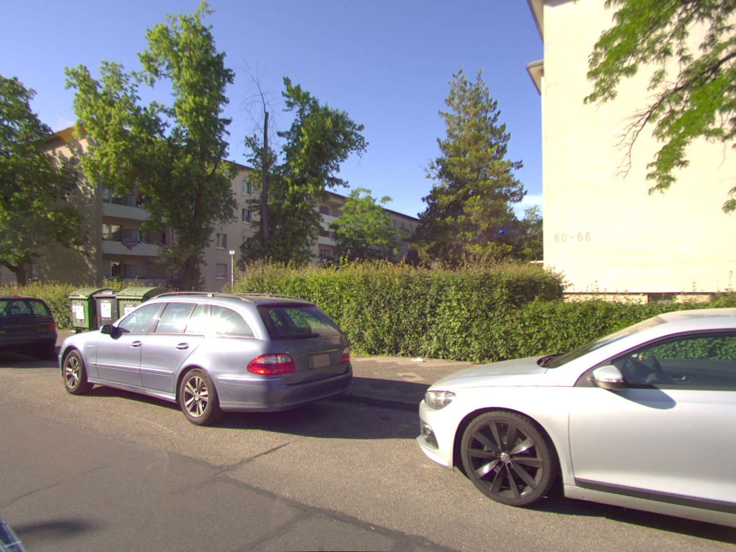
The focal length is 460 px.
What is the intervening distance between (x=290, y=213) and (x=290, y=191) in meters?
1.40

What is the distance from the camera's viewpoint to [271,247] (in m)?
28.3

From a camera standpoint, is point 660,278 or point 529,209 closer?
point 660,278

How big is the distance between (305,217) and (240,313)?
2381cm

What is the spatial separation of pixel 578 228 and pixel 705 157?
405 cm

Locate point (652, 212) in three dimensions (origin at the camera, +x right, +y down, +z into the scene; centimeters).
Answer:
(939, -204, 1582)

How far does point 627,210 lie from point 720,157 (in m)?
2.85

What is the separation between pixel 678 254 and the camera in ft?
50.8

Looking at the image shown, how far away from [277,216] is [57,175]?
1453 centimetres

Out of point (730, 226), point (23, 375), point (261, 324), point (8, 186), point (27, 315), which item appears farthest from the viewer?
point (8, 186)

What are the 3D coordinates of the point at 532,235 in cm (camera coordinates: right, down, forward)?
(1121, -270, 3212)

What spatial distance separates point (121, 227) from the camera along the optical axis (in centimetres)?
3571

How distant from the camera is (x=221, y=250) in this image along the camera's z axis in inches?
1680

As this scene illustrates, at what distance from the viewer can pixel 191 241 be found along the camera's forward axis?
1118 inches

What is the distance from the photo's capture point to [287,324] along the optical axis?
5020 mm

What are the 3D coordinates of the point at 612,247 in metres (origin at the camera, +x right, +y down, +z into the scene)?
(8.38, -0.96, 16.37)

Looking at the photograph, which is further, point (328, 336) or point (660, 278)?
point (660, 278)

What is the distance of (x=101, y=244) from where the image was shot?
32519 millimetres

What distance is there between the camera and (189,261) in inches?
1132

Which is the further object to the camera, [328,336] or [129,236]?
[129,236]

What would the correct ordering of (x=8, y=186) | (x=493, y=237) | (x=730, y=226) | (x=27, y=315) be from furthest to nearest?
(x=8, y=186), (x=493, y=237), (x=730, y=226), (x=27, y=315)

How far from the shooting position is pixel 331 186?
2802 cm

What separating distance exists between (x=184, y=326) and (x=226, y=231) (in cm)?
3968
